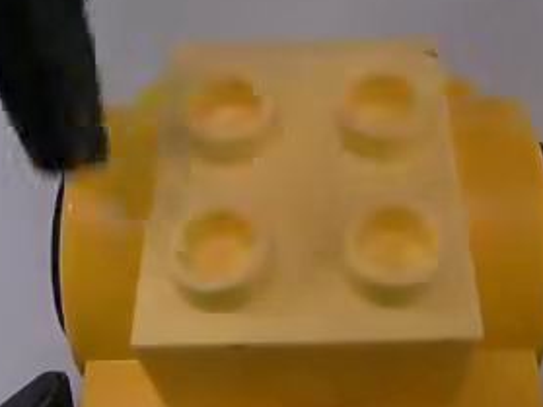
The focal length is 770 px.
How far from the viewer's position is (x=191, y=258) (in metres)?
0.074

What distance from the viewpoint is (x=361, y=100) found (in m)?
0.081

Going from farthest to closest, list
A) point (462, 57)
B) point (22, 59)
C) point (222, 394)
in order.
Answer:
point (462, 57)
point (222, 394)
point (22, 59)

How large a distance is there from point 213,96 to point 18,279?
0.050 metres

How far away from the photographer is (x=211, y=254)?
7.5 cm

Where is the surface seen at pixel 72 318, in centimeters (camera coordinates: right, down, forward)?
(-2.2, 1.2, 8.7)

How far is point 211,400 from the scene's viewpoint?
81mm

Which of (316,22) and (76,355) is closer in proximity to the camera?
(76,355)

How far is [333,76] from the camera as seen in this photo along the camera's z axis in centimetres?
8.3

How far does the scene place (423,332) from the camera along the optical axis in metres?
0.069

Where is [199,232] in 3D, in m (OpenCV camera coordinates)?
(-0.007, 0.003, 0.075)

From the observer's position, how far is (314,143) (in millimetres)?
79

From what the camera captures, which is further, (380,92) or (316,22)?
(316,22)

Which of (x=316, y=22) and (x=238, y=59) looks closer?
(x=238, y=59)

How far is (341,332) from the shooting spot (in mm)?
70

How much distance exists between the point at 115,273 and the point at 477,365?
41mm

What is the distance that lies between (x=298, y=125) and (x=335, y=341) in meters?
0.023

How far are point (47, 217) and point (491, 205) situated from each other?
0.069 metres

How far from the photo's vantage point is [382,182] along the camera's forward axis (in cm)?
7.7

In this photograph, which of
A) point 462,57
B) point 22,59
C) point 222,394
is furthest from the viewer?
point 462,57

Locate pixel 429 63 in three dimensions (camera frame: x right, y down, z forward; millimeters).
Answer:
(17, -15, 83)
